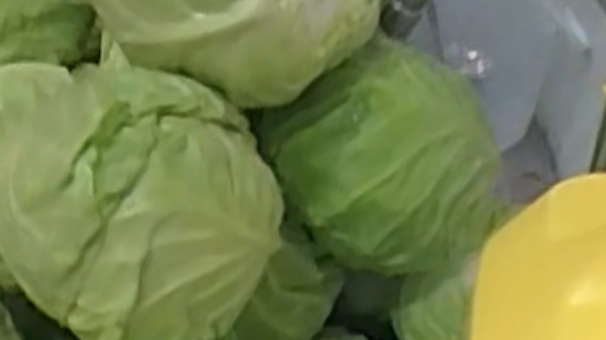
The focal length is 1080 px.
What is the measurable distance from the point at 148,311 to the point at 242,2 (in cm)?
15.2

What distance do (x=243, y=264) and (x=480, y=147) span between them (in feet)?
0.520

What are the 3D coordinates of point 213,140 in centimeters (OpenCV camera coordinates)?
(-4.3, -1.4, 50.9)

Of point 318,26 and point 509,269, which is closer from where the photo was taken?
point 509,269

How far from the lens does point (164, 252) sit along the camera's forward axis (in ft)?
1.600

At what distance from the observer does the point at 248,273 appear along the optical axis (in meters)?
0.523

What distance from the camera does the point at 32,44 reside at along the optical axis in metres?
0.714

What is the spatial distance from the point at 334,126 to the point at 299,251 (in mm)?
89

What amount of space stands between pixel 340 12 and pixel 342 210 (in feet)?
0.339

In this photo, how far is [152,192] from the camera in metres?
0.484

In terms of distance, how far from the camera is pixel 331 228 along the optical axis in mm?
584

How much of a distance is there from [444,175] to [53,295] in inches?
8.32

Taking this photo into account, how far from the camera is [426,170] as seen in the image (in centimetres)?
57.0

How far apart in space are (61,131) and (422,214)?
19.6 cm

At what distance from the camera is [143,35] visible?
1.760 ft

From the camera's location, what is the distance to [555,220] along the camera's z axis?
467mm

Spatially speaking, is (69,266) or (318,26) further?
(318,26)

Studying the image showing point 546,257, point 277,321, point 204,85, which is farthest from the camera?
point 277,321

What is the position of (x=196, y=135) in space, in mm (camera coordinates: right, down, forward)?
(-50, -16, 507)

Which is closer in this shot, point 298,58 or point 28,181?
point 28,181

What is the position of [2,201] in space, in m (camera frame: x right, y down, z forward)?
(-0.140, 0.015, 0.494)

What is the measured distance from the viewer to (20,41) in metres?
0.706

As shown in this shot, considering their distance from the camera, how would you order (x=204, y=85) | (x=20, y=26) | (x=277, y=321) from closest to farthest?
(x=204, y=85), (x=277, y=321), (x=20, y=26)
